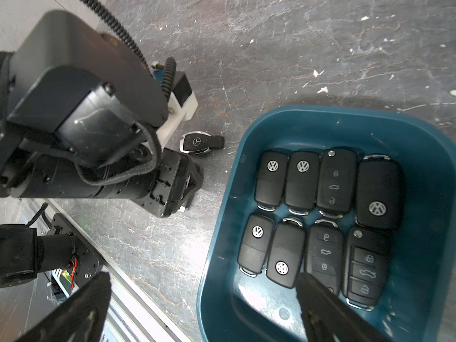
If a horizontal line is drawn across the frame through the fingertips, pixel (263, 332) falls below it.
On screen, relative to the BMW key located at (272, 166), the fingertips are lower.
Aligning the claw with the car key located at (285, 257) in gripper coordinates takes 8.6 centimeters to the right and 8.5 centimeters down.
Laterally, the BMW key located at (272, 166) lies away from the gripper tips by 7.9 centimeters to the right.
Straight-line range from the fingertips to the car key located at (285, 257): 14.9 centimeters.
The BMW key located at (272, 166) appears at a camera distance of 23.3 centimeters.
